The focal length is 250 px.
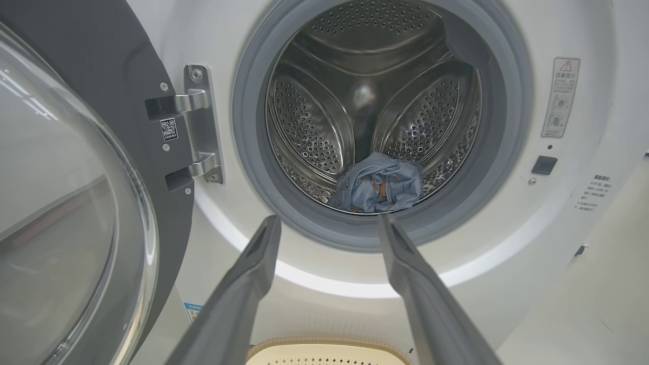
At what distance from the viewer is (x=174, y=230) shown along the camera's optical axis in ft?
0.80

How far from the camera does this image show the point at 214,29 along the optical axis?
0.701ft

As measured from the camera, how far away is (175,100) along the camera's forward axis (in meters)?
0.22

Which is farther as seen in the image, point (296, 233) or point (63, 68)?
point (296, 233)

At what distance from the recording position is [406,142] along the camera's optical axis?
0.54m

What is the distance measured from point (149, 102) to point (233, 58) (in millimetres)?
82

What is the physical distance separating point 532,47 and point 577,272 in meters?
0.80

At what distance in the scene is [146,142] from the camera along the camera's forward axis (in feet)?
0.66

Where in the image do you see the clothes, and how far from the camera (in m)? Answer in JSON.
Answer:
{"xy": [377, 185], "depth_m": 0.378}

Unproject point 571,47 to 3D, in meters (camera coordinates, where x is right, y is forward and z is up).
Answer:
(0.211, 0.199, 0.109)

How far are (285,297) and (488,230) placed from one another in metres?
0.27

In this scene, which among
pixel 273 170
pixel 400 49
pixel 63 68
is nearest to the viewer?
pixel 63 68

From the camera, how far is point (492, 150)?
25.7 centimetres

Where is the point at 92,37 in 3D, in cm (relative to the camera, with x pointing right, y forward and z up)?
(-14.5, 14.5, 8.6)

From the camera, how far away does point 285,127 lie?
56.5cm

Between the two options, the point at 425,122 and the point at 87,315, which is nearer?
the point at 87,315

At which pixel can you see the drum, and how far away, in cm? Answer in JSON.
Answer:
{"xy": [310, 116], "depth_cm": 54.1}

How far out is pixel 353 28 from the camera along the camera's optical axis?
444 millimetres

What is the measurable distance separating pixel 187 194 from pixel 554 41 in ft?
1.19
